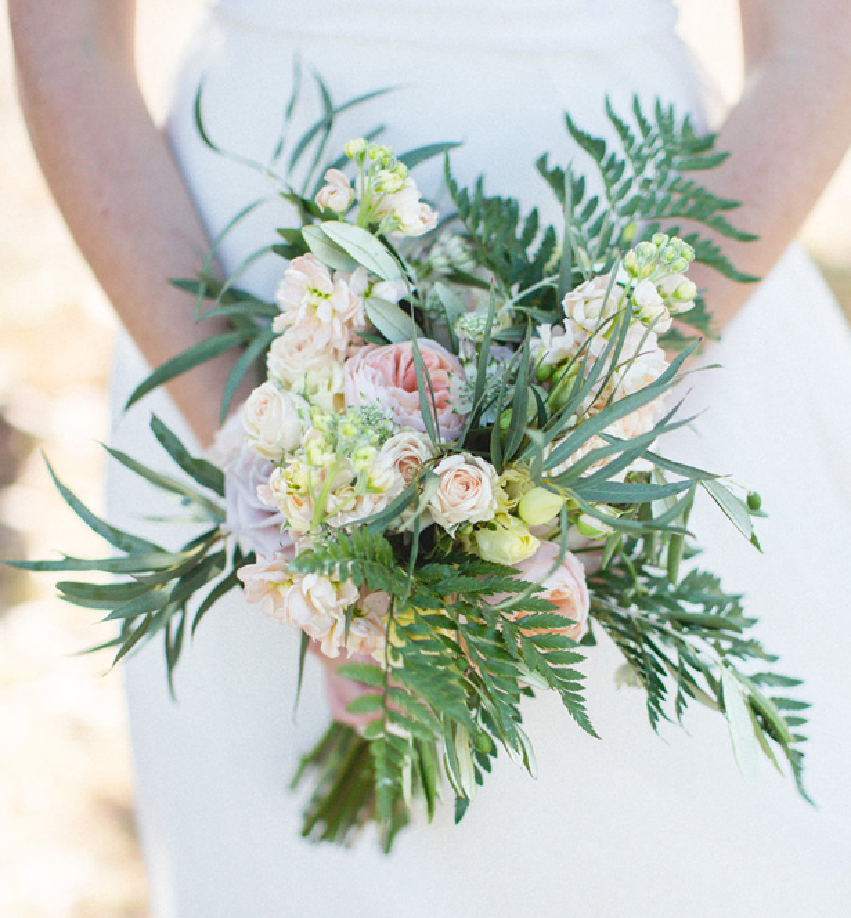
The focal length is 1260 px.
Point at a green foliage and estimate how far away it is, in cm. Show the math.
Position in the image: (696, 653)
Endpoints: (610, 561), (804, 797)
Apparent size = √((804 − 610)² + (797 − 561)²) = 306 px
True size ≈ 18.6 cm
Distance from the camera = focal length × true size ÷ apparent size = 1260 × 18.6 ÷ 306 = 76.6 cm
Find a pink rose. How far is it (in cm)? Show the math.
Position in the image: (400, 383)
Endpoints: (345, 365), (465, 415)
Apparent size = √((465 − 345)² + (415 − 365)²) = 130 px
True size ≈ 7.4 cm
Distance from the camera = focal length × true size ÷ apparent size = 1260 × 7.4 ÷ 130 = 71.7 cm
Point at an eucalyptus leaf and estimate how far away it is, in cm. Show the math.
Position in the image: (364, 249)
Endpoints: (324, 223), (403, 278)
Apparent size = √((403 − 324)² + (278 − 223)²) = 96 px
True size ≈ 5.6 cm
Distance from the camera = focal length × true size ÷ apparent size = 1260 × 5.6 ÷ 96 = 73.5 cm
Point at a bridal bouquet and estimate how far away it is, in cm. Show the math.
Position in the image: (462, 469)
Endpoints: (346, 839), (568, 120)
Apparent size = √((568 − 346)² + (839 − 120)²) = 752 px
True size ≈ 42.8 cm
Distance from the camera = focal length × true size ÷ apparent size = 1260 × 42.8 ÷ 752 = 71.7 cm
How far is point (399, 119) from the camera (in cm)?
92.0
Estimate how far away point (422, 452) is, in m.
0.680
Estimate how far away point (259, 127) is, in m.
0.952
